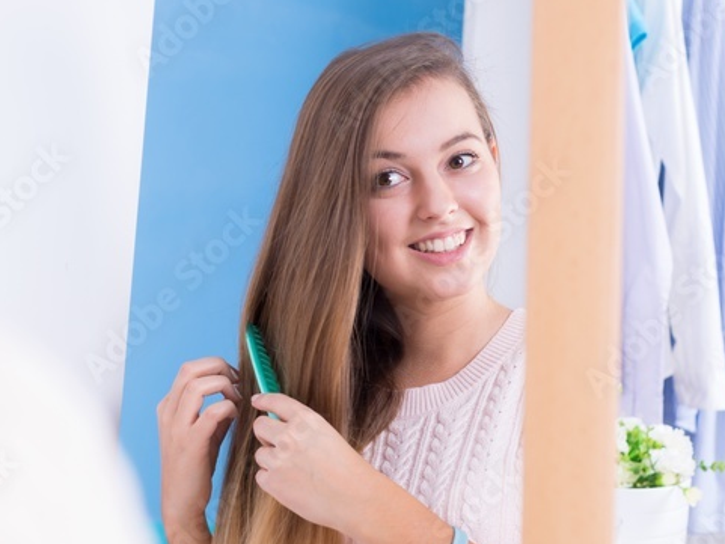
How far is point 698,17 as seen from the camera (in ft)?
5.20

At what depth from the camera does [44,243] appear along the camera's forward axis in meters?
0.67

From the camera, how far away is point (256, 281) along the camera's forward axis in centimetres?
65

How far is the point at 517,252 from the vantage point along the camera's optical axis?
0.63 meters

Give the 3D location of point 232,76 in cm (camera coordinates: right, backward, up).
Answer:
(-7, -65, 10)

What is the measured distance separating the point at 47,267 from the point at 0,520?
139 millimetres

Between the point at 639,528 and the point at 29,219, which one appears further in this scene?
the point at 639,528

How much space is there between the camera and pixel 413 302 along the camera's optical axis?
0.66m

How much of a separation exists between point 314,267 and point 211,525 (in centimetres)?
15

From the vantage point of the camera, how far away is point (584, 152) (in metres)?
0.62

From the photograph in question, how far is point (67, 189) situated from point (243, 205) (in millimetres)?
96

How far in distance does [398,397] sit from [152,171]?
6.8 inches

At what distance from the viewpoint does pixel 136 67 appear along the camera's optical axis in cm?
66

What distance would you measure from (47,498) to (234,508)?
0.10 meters

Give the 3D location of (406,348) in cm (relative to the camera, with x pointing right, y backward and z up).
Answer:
(2, -66, -4)

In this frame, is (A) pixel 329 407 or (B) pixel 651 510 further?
(B) pixel 651 510

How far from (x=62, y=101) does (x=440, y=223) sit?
21 cm

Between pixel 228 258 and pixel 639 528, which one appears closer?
pixel 228 258

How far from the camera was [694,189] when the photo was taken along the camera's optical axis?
1.52 meters

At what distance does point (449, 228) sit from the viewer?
2.12 feet

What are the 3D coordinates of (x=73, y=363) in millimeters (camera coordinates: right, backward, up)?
(-153, -670, -49)
